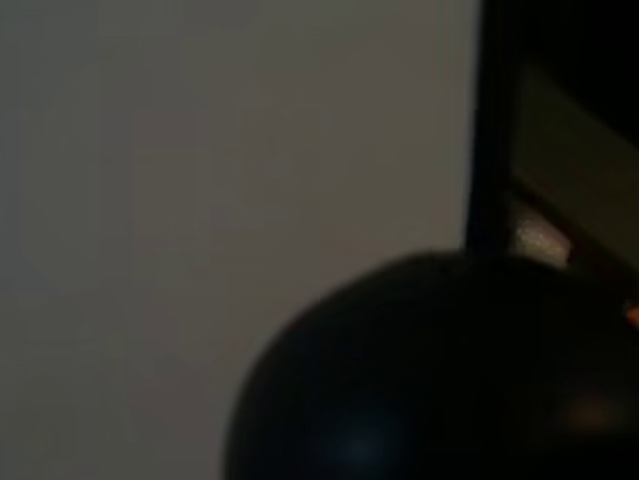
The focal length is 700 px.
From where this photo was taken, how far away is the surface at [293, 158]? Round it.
I'd estimate 50 centimeters.
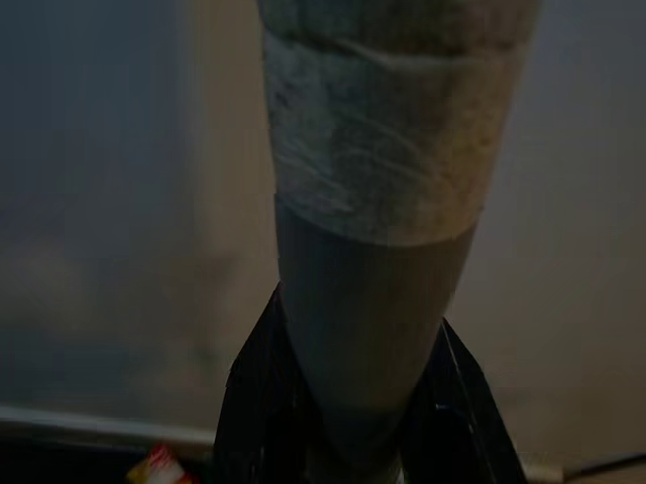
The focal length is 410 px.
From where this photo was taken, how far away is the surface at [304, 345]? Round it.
I'd estimate 6 centimeters.
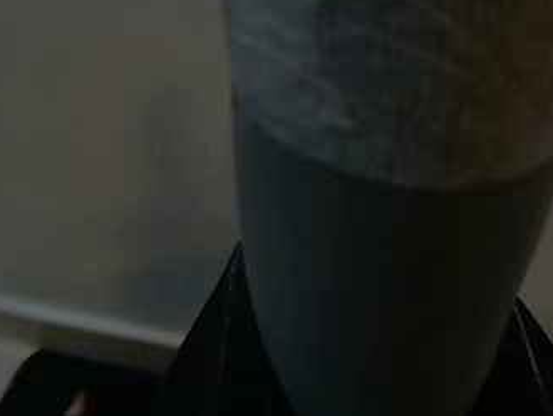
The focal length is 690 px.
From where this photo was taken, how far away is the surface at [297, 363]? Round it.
I'd estimate 6 centimeters.
